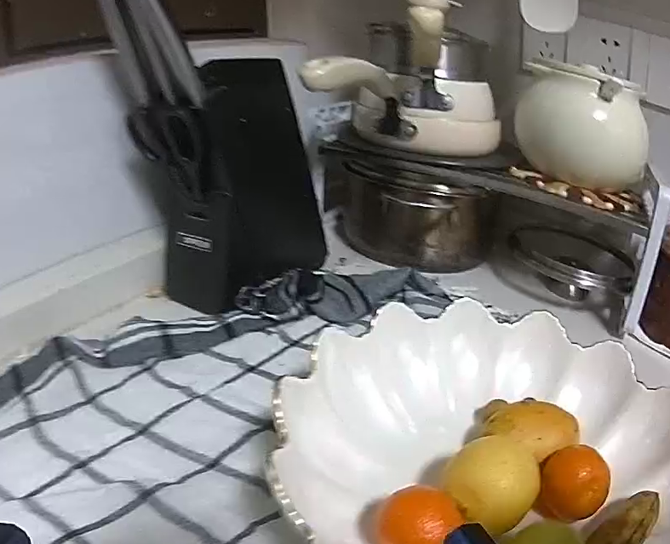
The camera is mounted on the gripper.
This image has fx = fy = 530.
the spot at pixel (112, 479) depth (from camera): 29 cm
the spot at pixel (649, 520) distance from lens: 25 cm
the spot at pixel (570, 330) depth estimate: 52 cm
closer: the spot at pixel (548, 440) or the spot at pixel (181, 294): The spot at pixel (548, 440)
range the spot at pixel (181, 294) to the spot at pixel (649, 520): 44 cm
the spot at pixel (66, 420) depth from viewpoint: 33 cm
